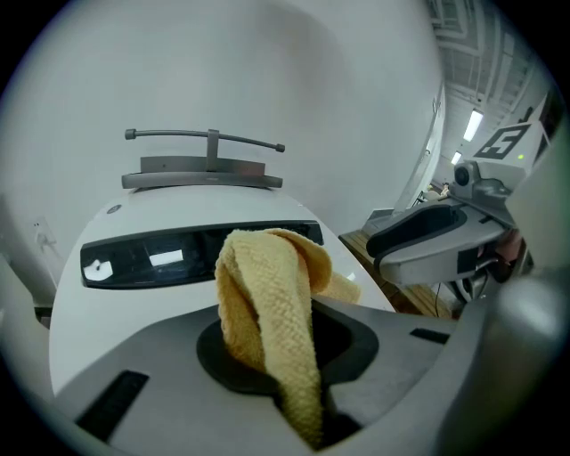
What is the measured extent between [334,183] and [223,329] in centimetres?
60.1

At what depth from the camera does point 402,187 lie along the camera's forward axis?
1187 millimetres

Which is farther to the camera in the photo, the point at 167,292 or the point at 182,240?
the point at 182,240

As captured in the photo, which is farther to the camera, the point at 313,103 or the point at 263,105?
the point at 313,103

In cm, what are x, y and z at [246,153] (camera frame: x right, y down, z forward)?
(-9.4, -18.2, 29.8)

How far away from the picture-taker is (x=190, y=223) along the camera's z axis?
11.9 cm

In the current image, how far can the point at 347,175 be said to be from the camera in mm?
562

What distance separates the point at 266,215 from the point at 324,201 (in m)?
0.468

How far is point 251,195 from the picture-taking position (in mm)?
218

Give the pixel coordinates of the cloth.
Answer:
(268, 295)

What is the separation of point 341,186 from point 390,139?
1.584ft

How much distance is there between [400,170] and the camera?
91.0 cm

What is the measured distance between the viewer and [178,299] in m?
0.086

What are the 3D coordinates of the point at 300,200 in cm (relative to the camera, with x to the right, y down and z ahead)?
(6.0, -10.2, 50.0)

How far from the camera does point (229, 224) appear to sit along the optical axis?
0.444 feet

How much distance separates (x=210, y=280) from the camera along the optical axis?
0.356ft

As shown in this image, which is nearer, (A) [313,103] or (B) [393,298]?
(A) [313,103]

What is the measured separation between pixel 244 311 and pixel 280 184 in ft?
0.844
